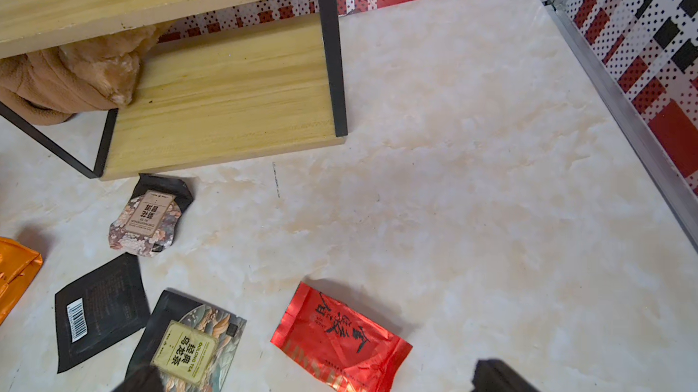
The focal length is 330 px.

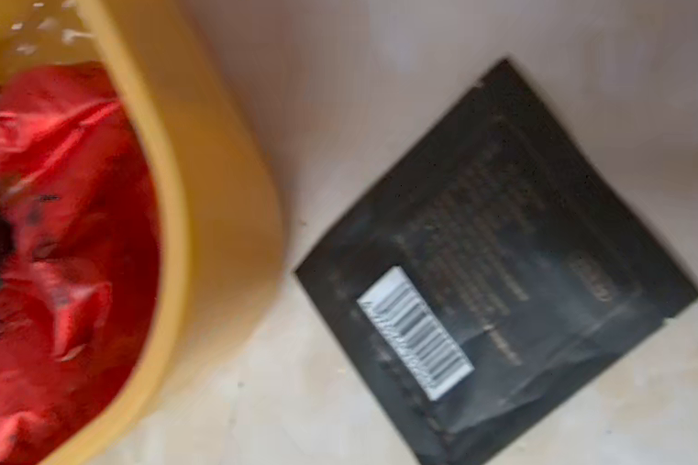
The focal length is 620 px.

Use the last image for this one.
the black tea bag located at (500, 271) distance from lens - 7 in
